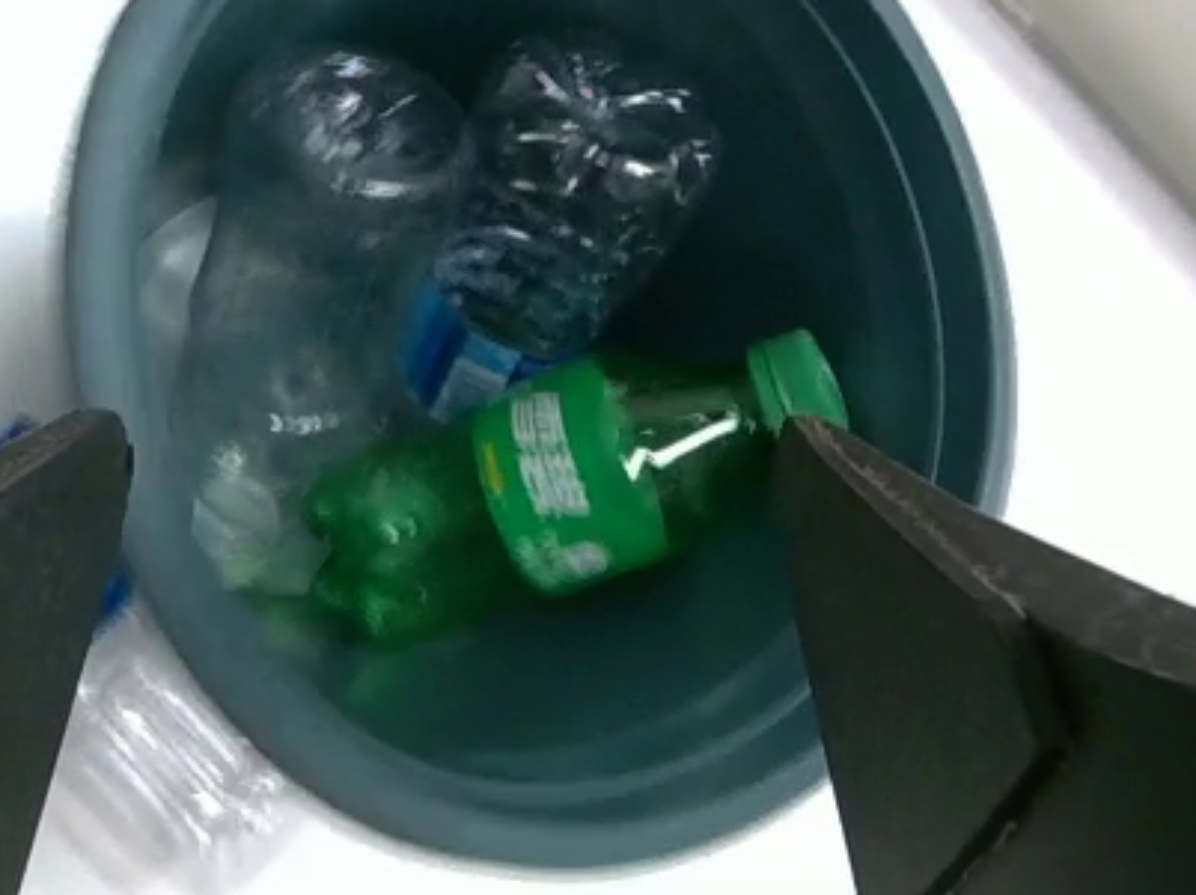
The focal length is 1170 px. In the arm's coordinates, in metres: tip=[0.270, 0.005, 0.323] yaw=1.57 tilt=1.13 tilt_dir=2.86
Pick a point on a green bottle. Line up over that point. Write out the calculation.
Green bottle: at (584, 477)
Where the gripper would land: (36, 483)
Gap right in the image ≈ 0.108 m
Gap up in the image ≈ 0.000 m
Image right, in the arm's axes = (cos(yaw), sin(yaw)) = (cos(1.57), sin(1.57)) = (0.001, 1.000)
Image up, in the arm's axes = (-sin(yaw), cos(yaw)) = (-1.000, 0.001)
Move = gap right × image right + gap up × image up = 0.108 × (0.001, 1.000) + 0.000 × (-1.000, 0.001) = (0.000, 0.108) m
Goal = tip + move = (0.270, 0.005) + (0.000, 0.108) = (0.270, 0.113) m
Distance to move = √(0.000² + 0.108²) = 0.108 m
Lined up already (within 0.02 m)? 0.108 ≥ 0.02, so no
